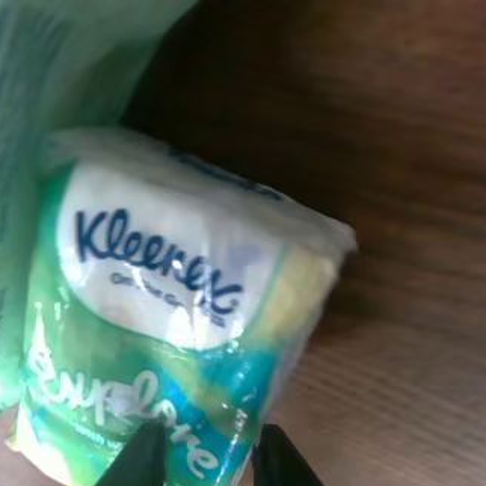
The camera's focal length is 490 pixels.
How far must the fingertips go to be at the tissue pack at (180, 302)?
The tissue pack at (180, 302) lies roughly 1.4 inches from the fingertips.
